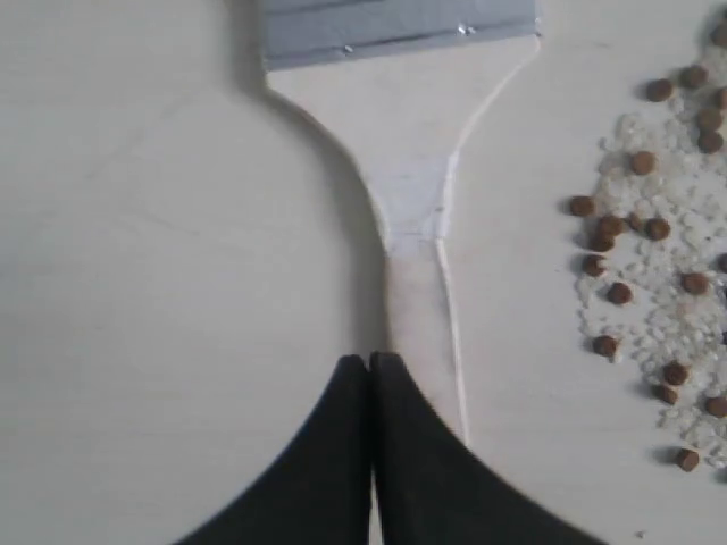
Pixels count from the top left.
1. Compute the depth of point (x=226, y=193) in camera coordinates. Measure in millimetres.
210 millimeters
2. Looking at this photo, what's the depth of point (x=673, y=313)? Measure in millimetres.
198 millimeters
3. Is point (x=299, y=183) out past 260 millimeters from the camera? (Y/N)
N
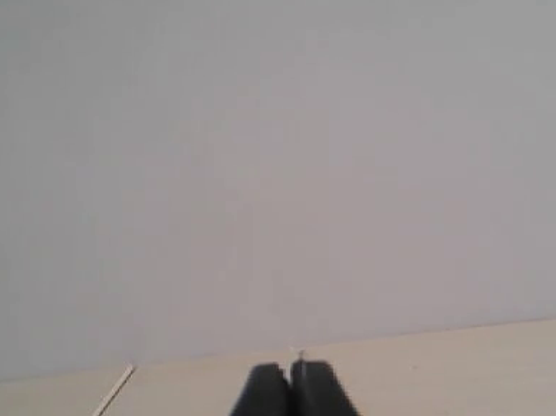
4. Compute the depth of point (x=104, y=210) in camera coordinates. Measure in millimetres.
700 millimeters
5. Looking at this photo, what's the depth of point (x=473, y=162)? Measure in millimetres.
628 millimeters
6. Is point (x=79, y=20) out past 1100 millimeters from the camera? (Y/N)
N
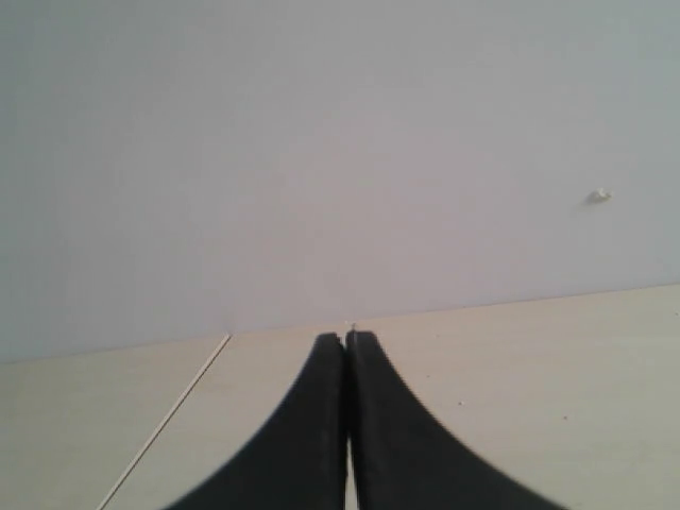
7. Compute the depth of point (x=70, y=334) in camera coordinates. Measure in millimetres.
814 millimeters
8. Looking at this photo, what's the depth of point (x=504, y=469)? Measure in millimetres.
422 millimeters
9. Is point (x=486, y=353) out past 500 millimeters from the camera? (Y/N)
Y
